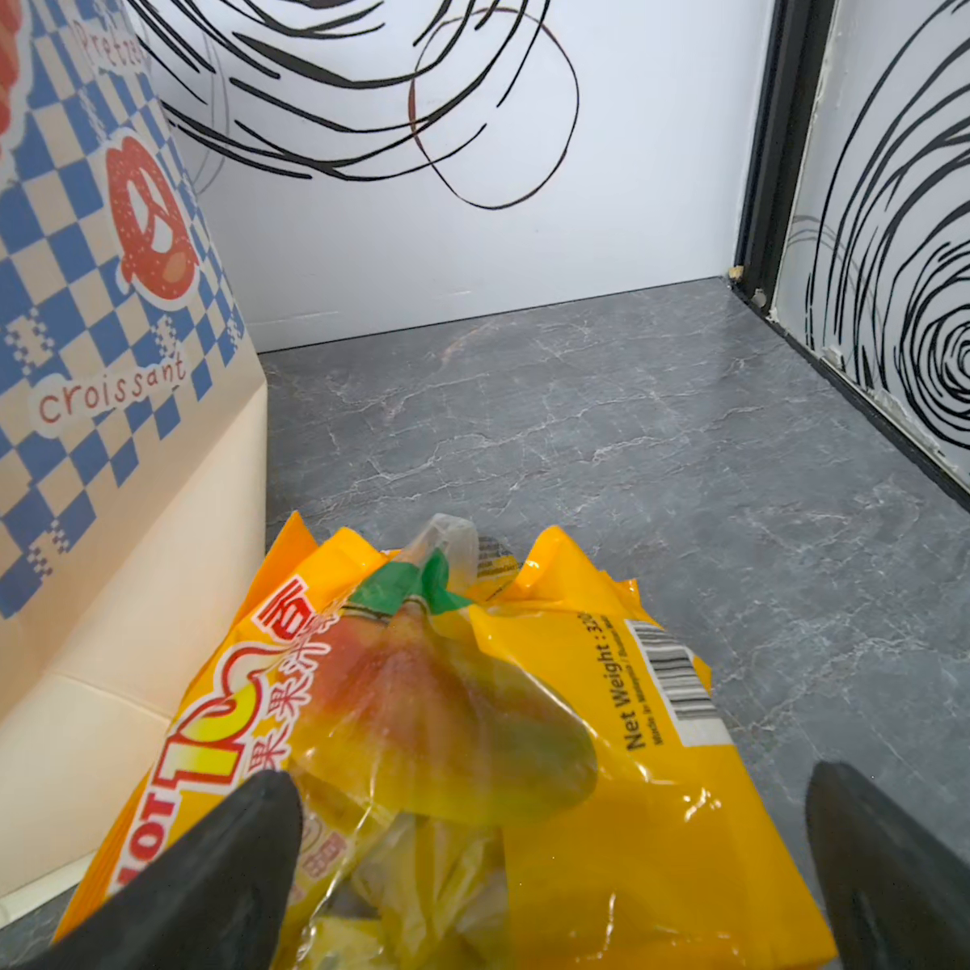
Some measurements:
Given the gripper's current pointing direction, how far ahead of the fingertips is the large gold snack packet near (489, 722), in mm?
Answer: I'd say 29 millimeters.
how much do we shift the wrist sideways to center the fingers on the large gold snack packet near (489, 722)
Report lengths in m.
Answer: For the large gold snack packet near (489, 722): 0.013 meters to the left.
